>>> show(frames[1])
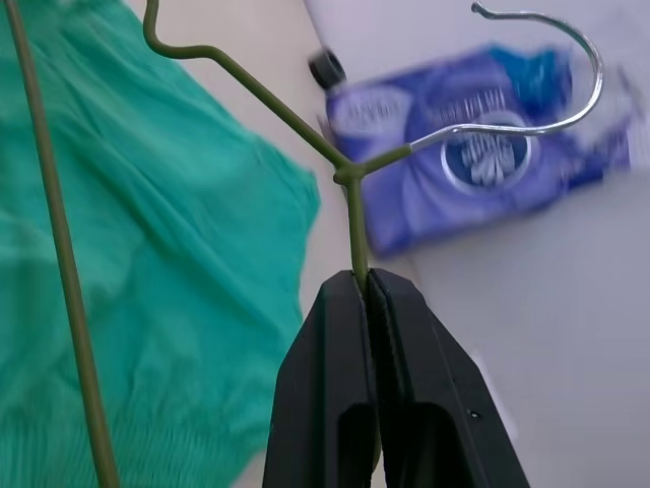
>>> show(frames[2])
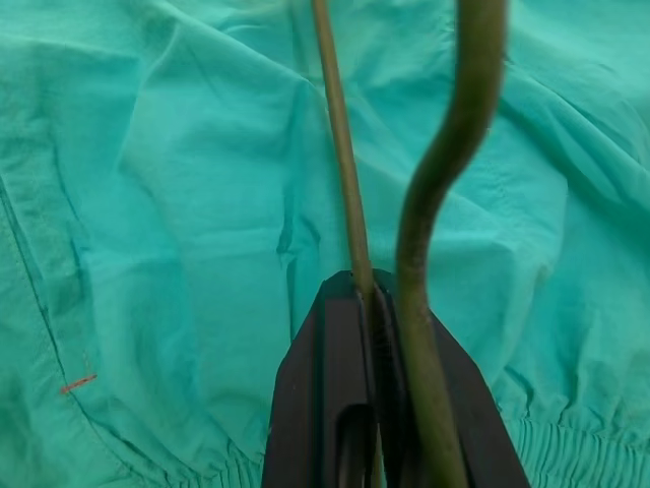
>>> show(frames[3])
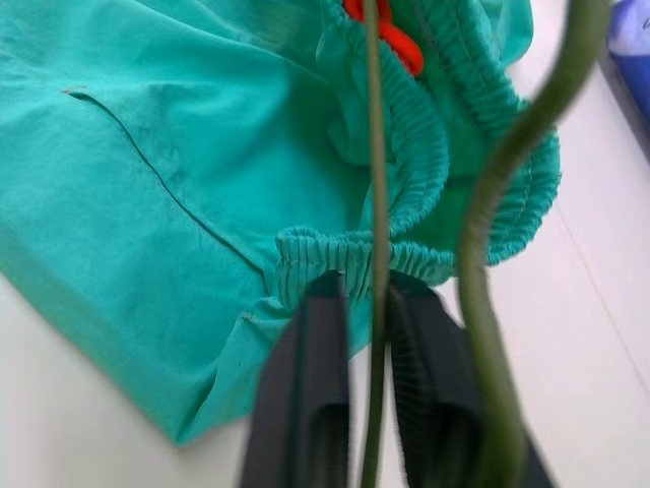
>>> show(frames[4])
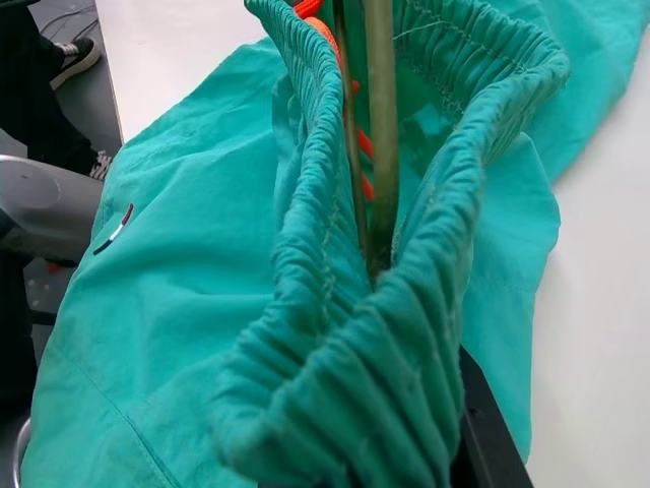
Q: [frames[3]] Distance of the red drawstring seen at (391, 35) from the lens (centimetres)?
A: 11.6cm.
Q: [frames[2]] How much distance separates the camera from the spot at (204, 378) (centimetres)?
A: 10.6cm.
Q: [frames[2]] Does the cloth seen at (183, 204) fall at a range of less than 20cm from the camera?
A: Yes.
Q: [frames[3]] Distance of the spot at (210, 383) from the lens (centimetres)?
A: 13.2cm.
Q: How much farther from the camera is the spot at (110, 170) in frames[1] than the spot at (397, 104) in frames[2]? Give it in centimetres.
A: 7.4cm.
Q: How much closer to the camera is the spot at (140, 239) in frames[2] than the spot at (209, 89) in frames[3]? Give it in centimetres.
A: 6.0cm.
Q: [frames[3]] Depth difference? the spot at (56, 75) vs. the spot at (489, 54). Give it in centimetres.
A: 3.4cm.
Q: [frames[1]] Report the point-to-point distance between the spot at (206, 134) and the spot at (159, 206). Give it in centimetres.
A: 10.0cm.
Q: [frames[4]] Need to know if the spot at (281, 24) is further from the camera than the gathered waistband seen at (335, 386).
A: Yes.
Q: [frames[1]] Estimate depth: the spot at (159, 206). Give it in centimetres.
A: 22.5cm.
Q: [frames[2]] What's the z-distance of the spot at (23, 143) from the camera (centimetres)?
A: 12.1cm.
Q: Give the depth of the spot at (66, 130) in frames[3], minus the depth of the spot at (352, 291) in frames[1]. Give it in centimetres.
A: 5.7cm.
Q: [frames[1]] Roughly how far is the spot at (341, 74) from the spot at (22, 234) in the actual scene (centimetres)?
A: 52.6cm.
